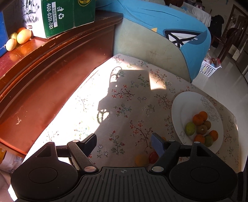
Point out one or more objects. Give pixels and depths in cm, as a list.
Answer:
- dark red wooden cabinet (46, 69): 17.6 cm
- blue cover (170, 23): 25.3 cm
- green carton (61, 16): 12.6 cm
- white plate (183, 105): 30.1 cm
- loose fruits (141, 159): 20.5 cm

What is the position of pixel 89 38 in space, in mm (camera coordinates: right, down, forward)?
(-87, -173, 244)

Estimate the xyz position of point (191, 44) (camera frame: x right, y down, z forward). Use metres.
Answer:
(0.202, -0.189, 0.269)

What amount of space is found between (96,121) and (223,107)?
461mm

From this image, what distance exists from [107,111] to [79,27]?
0.201m

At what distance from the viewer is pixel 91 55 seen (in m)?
0.292

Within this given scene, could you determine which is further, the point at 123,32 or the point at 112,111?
the point at 123,32

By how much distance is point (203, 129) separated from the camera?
0.243 metres

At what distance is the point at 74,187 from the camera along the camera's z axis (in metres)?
0.042

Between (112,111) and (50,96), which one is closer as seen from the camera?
(50,96)

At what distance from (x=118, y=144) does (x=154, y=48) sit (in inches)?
12.38

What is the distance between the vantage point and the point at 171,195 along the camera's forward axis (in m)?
0.038

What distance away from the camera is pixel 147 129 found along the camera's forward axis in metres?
0.260

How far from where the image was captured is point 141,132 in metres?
0.256

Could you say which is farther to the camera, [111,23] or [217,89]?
[217,89]

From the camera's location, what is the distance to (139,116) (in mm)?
278

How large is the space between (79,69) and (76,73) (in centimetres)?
1.4

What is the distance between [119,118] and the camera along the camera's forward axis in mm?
270
